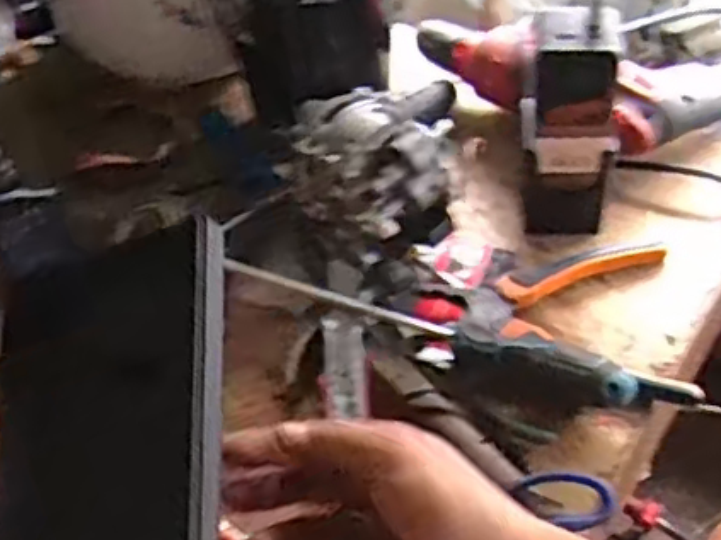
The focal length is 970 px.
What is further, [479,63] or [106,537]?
[479,63]

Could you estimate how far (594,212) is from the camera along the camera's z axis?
0.669 metres

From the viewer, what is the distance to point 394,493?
0.379 metres

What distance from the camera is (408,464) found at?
376 millimetres

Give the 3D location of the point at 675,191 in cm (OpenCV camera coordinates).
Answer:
(23.3, -5.8, 69.4)

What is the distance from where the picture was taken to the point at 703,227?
0.681 metres

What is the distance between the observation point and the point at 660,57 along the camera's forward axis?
0.863 meters

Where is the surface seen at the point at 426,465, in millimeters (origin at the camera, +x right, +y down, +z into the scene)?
(27, 76, 374)

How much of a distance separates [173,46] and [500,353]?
0.366 metres

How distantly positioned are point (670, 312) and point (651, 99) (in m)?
0.153

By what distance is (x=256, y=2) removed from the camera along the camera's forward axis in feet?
2.362

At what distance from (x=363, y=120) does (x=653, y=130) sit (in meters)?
0.207

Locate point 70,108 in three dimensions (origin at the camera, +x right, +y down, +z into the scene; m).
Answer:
(-0.229, -0.130, 0.797)

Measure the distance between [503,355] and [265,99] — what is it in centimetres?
30.1

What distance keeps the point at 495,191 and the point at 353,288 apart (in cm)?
15.6

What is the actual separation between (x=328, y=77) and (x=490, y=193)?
0.502 ft

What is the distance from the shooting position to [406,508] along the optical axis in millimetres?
376

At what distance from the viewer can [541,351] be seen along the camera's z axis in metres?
0.580

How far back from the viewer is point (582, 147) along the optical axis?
2.079 feet
